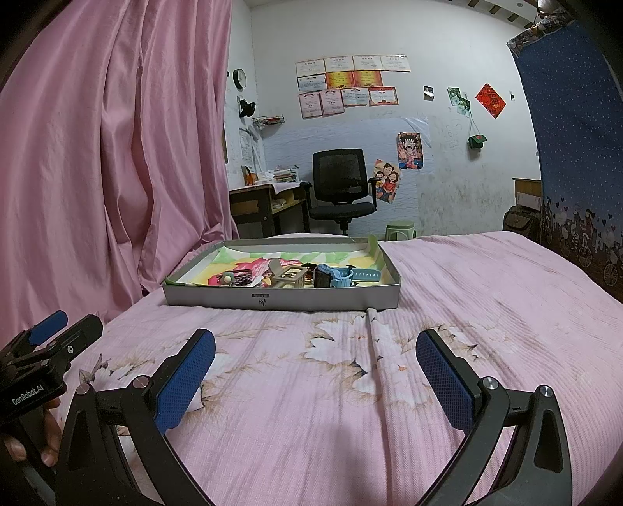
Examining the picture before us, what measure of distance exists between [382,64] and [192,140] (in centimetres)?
205.3

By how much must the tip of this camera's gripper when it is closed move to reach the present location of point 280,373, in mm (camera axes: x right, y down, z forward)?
(-28, 57, 57)

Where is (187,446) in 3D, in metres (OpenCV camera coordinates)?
(-0.079, 0.116, 0.102)

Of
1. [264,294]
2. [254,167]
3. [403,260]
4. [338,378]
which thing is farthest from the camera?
[254,167]

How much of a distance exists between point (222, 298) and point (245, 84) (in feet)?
6.939

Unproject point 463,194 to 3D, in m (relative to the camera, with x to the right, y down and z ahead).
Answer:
(1.508, -0.685, 1.990)

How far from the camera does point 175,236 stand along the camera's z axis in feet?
2.709

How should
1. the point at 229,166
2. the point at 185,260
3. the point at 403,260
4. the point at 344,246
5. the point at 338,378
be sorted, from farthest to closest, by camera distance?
1. the point at 229,166
2. the point at 185,260
3. the point at 344,246
4. the point at 403,260
5. the point at 338,378

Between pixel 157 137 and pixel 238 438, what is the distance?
1038mm

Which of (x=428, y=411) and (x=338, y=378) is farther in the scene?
(x=338, y=378)

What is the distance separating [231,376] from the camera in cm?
17.3

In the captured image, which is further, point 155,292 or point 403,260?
point 403,260

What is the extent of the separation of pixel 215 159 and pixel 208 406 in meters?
1.124

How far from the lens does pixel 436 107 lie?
1.757 meters

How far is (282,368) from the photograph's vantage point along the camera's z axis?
192 mm

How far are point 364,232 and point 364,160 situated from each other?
0.694m

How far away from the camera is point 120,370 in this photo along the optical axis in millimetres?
157

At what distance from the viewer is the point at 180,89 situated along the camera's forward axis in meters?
0.734

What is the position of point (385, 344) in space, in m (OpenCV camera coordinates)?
(0.070, 0.079, 0.215)

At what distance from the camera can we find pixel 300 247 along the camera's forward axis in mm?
534

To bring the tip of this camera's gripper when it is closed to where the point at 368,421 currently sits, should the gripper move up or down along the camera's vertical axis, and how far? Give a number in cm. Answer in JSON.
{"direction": "down", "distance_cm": 7.0}

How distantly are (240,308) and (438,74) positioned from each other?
8.974 feet

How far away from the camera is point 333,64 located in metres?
1.771

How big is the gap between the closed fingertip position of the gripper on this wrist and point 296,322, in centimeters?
14.7

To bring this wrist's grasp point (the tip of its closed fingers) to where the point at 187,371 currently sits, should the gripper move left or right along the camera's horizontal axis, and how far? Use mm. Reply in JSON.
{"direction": "left", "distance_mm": 52}

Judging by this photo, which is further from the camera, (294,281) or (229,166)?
(229,166)

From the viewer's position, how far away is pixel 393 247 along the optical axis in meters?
0.566
